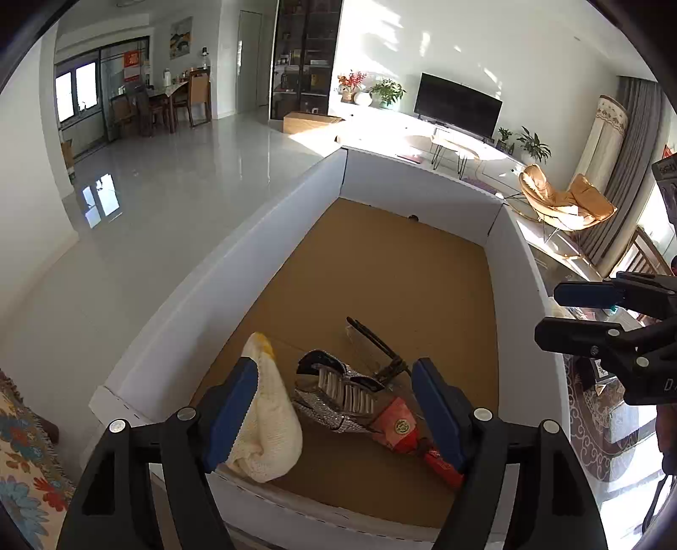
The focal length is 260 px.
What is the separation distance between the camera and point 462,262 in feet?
1.207

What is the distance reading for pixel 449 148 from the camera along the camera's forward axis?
2.042 metres

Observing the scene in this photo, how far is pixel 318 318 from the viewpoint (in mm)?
269

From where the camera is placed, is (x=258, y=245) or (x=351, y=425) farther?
(x=258, y=245)

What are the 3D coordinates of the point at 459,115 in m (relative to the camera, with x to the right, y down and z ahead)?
(1.312, -1.836, 1.981)

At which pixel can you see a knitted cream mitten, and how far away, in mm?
[266,427], 126 mm

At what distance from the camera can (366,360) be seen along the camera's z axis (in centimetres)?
24.3

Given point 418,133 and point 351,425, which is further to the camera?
point 418,133

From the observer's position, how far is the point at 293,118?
2260 millimetres

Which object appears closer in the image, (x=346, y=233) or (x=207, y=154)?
(x=346, y=233)

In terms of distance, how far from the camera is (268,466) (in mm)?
116

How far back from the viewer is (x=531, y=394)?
0.168m

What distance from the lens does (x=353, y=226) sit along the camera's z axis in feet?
1.267

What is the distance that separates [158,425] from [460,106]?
3.012 metres

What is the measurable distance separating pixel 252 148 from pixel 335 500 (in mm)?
2696

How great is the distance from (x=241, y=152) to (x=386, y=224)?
2.328 meters

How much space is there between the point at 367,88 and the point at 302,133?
89.6 centimetres

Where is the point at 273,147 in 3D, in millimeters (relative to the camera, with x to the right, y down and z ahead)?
(-569, -1421, 2215)

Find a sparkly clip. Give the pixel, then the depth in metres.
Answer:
(338, 389), 0.156 metres
